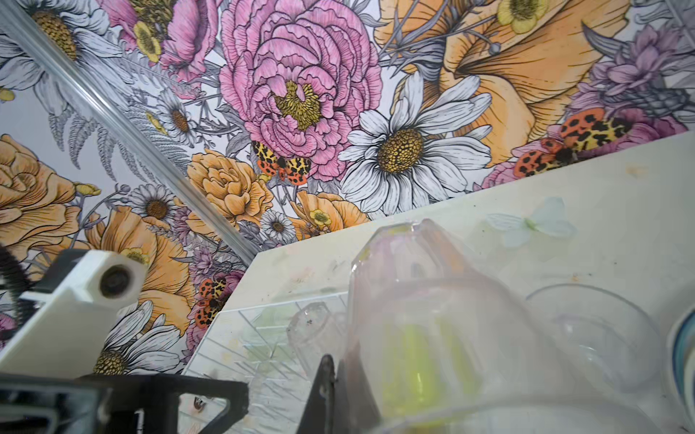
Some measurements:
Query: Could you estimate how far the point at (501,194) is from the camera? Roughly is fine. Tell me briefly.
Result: 446 mm or so.
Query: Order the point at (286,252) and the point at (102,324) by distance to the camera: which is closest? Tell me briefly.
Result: It's the point at (102,324).
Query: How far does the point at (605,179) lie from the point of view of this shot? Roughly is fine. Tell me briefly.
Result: Maybe 359 mm.
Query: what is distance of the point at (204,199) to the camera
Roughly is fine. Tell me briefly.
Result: Its depth is about 781 mm.
